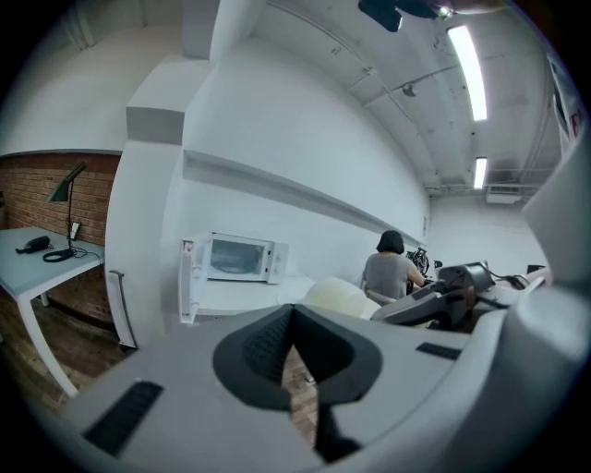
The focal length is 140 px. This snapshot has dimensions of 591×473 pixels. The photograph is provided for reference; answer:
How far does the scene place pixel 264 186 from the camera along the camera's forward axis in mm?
1057

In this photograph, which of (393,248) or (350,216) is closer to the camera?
(393,248)

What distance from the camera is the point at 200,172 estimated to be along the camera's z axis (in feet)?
2.680

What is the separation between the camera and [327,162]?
1.154 m

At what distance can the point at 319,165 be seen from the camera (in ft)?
3.653

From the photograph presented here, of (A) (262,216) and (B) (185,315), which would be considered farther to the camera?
(A) (262,216)

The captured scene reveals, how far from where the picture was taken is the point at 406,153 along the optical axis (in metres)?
2.137

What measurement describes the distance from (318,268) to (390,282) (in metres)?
0.687

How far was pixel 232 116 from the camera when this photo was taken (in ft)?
2.413

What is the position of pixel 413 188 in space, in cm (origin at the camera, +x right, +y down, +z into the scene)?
(252.3, -102.7, 239.0)

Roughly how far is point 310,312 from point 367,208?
1.659m

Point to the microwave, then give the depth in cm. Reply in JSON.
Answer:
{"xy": [242, 259], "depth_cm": 93.3}

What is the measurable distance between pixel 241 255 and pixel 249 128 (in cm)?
89.7

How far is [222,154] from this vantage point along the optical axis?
2.446ft

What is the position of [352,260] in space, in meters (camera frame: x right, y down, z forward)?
(0.707, 0.294, 1.662)

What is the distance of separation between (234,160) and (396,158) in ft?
8.433

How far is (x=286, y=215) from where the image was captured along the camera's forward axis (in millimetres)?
1175
